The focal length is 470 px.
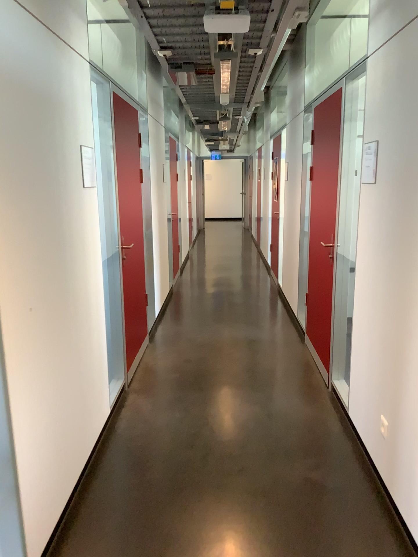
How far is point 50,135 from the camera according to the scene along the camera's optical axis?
6.35 feet

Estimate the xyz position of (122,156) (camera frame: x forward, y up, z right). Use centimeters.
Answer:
(344, 86, -64)

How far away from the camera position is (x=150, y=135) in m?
4.77

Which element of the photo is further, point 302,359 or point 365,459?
point 302,359

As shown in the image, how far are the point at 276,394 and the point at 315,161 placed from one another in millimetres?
1916

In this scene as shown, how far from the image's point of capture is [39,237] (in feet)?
5.94

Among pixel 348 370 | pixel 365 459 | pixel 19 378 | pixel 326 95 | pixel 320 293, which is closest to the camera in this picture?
pixel 19 378

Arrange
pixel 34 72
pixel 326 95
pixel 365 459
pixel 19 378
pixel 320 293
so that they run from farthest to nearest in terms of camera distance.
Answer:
pixel 320 293 → pixel 326 95 → pixel 365 459 → pixel 34 72 → pixel 19 378

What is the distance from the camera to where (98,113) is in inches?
110

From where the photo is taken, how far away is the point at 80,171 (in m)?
2.38

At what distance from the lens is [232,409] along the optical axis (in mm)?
3129

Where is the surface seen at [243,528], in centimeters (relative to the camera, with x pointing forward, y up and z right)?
(207, -114, 16)

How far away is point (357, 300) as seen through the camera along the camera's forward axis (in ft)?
7.89

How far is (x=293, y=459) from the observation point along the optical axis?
2.56 metres

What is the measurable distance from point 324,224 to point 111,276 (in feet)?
5.71

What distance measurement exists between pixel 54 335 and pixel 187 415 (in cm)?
137

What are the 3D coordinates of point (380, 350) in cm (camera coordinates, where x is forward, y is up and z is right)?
(227, -38, 84)

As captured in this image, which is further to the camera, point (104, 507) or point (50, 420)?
point (104, 507)

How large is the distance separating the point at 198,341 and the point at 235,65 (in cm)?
242

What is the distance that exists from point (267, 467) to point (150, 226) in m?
2.76

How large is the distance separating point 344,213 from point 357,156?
17.6 inches

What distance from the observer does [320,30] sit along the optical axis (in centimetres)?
462

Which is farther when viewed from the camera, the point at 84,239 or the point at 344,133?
the point at 344,133
